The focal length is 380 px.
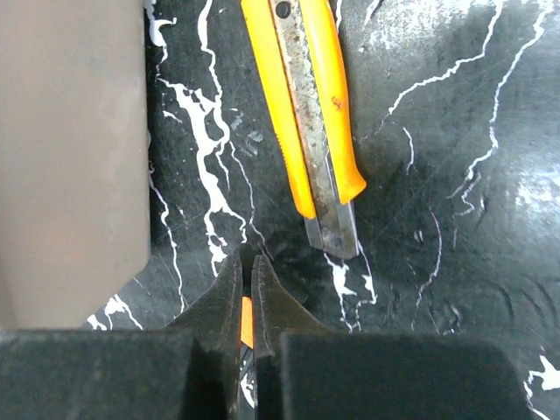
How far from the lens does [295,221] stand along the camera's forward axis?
171 mm

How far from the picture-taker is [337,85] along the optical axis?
13.1 cm

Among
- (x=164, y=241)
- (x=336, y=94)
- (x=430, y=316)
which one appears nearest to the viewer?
(x=336, y=94)

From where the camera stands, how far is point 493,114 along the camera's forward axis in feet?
0.417

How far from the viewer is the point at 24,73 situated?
103 mm

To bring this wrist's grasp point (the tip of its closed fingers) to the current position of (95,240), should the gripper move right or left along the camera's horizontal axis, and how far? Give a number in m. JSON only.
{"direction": "left", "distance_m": 0.055}

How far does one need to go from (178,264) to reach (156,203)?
0.037 meters

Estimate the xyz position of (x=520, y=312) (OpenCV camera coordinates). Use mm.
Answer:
(89, 38, 146)

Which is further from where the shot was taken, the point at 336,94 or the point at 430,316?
the point at 430,316

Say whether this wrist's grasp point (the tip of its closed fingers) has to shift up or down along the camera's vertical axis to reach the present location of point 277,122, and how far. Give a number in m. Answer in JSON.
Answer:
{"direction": "up", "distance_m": 0.052}

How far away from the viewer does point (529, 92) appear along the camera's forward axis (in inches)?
4.78

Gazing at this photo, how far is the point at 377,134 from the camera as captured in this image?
14.4 centimetres

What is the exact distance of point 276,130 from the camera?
0.477 ft

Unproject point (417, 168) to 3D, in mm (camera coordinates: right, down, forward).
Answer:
(50, -15, 142)

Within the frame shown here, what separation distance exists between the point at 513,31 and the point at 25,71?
14.4 cm

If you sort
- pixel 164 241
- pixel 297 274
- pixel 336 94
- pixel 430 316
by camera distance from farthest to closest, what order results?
pixel 164 241 → pixel 297 274 → pixel 430 316 → pixel 336 94

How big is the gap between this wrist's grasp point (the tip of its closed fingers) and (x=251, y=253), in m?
0.039

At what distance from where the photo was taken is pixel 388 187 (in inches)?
5.88

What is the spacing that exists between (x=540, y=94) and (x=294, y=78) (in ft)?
0.251

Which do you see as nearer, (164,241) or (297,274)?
(297,274)

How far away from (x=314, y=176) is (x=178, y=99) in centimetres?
7.6

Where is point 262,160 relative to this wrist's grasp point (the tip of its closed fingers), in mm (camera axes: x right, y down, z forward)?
(11, -41, 19)

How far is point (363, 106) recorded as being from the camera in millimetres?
142

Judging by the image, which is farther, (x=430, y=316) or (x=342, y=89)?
(x=430, y=316)

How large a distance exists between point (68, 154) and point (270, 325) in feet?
0.308

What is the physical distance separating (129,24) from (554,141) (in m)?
0.155

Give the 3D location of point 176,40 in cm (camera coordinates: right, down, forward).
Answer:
(-4.6, -7.4, 16.4)
